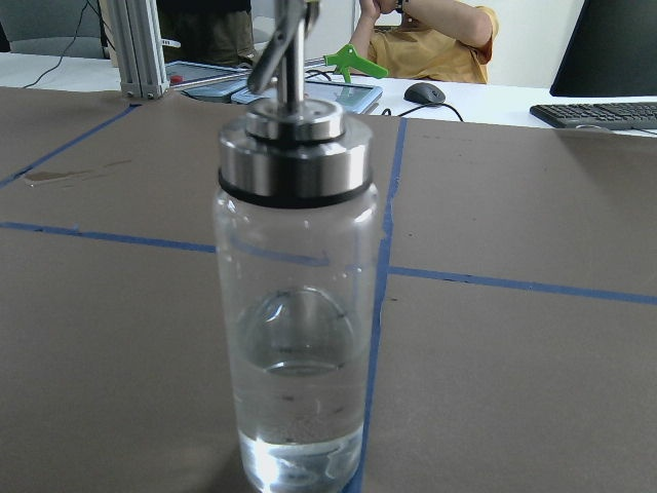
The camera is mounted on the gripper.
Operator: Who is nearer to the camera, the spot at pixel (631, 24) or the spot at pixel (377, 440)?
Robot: The spot at pixel (377, 440)
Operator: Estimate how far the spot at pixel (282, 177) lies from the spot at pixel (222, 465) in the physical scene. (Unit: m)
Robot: ~0.162 m
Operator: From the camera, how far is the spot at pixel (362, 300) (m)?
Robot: ~0.180 m
